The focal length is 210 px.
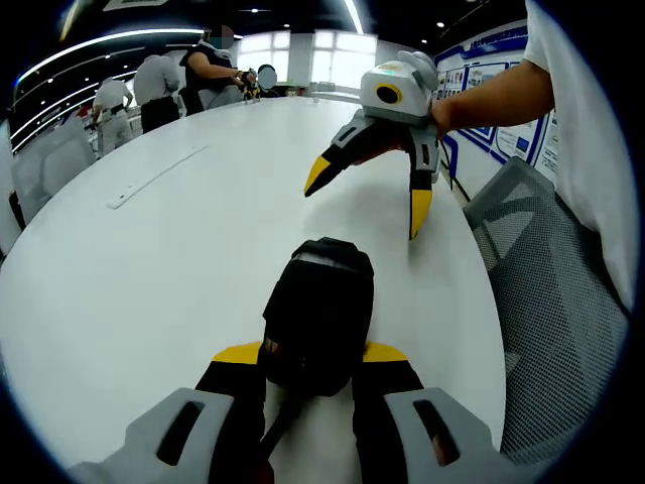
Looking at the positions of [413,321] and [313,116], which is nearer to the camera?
[413,321]

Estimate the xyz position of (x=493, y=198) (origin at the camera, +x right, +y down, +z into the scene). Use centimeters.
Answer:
(30.6, -8.4, 27.2)

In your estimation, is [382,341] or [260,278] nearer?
[382,341]

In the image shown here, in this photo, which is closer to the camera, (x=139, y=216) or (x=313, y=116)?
(x=139, y=216)

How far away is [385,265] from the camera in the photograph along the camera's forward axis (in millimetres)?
214

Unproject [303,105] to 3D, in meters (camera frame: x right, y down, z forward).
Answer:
(-0.086, -0.846, 1.076)

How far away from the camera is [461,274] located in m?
0.213

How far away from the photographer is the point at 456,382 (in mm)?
124

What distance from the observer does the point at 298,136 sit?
52.4 centimetres

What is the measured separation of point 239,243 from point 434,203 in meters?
0.320

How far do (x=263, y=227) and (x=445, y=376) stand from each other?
240mm

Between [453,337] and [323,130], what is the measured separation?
0.641 m

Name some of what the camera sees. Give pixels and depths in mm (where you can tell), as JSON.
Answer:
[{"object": "mesh office chair", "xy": [564, 304]}, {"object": "case", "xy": [320, 308], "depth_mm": 81}]

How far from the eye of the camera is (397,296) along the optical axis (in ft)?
0.613

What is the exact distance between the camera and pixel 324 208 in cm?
27.9

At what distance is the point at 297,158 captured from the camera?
0.399 metres

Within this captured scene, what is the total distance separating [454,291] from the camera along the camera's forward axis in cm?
19.5

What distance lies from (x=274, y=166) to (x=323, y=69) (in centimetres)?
576.9
